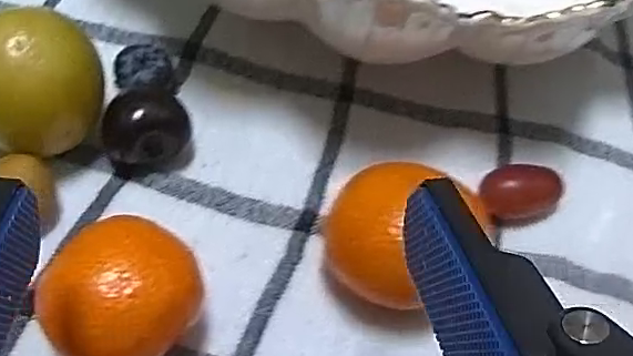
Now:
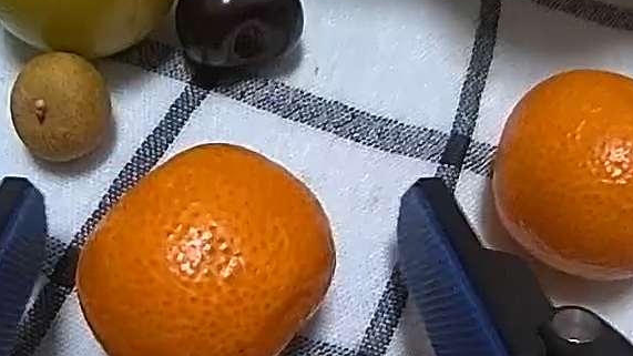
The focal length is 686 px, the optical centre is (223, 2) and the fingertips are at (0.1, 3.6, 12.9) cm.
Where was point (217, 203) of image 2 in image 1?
[125, 251]
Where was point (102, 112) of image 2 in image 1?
[50, 197]
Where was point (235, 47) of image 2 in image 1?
[144, 149]
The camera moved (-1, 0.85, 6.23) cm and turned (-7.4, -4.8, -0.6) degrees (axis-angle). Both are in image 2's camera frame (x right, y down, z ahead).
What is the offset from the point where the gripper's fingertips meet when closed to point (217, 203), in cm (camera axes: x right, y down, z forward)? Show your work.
In image 1: (125, 251)
Lens distortion: too large to triangulate
Estimated depth ≈ 9.9 cm
Right of the camera = (x − centre x) × depth ÷ focal length = (217 − 223) × 9.9 ÷ 686 = -0.1 cm
Down from the camera = (y − centre y) × depth ÷ focal length = (203 − 2) × 9.9 ÷ 686 = 2.9 cm
Offset = (right, down, depth) − fingertips = (-0.1, 2.9, 9.9) − (0.1, 3.6, 12.9) = (-0.2, -0.7, -3.0) cm
Would the fingertips close on that exact spot? maybe
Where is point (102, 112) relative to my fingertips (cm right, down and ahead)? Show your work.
In image 1: (50, 197)
Lens distortion: too large to triangulate
Estimated depth ≈ 13.8 cm
Right of the camera = (x − centre x) × depth ÷ focal length = (102 − 223) × 13.8 ÷ 686 = -2.4 cm
Down from the camera = (y − centre y) × depth ÷ focal length = (112 − 2) × 13.8 ÷ 686 = 2.2 cm
Offset = (right, down, depth) − fingertips = (-2.4, 2.2, 13.8) − (0.1, 3.6, 12.9) = (-2.5, -1.4, 0.9) cm
Would the fingertips close on that exact spot? maybe
